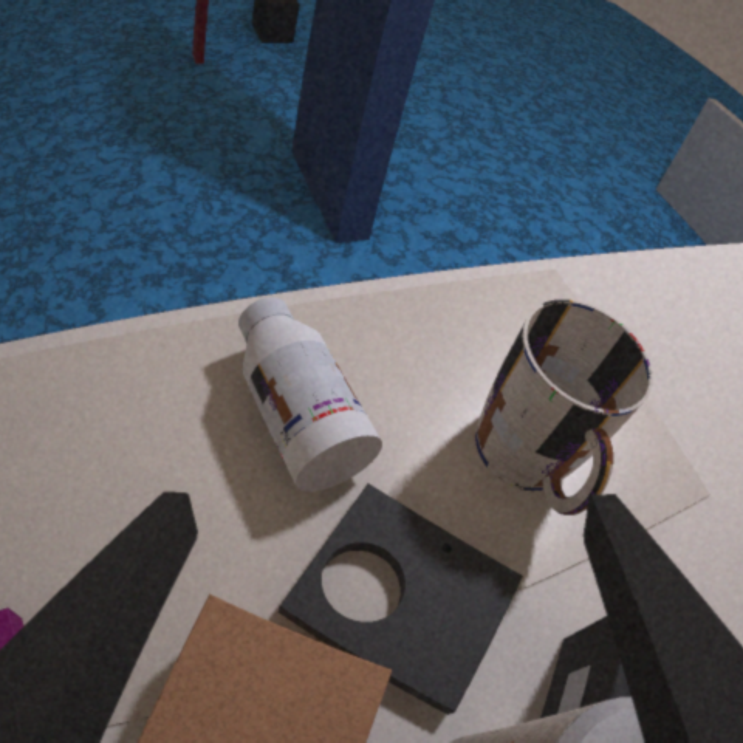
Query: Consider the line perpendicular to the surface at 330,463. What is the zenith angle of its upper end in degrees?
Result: 90
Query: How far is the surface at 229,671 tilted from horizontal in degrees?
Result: 0
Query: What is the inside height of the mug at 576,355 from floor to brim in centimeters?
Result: 9
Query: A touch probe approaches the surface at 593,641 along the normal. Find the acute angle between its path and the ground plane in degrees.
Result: 0
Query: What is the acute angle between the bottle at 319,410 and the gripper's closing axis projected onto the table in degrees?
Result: 59
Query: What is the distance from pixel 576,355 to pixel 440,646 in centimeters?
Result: 18
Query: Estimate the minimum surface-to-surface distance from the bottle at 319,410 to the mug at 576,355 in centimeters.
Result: 6
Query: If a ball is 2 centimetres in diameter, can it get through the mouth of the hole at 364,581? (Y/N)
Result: Y
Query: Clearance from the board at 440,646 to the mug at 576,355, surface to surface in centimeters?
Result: 4
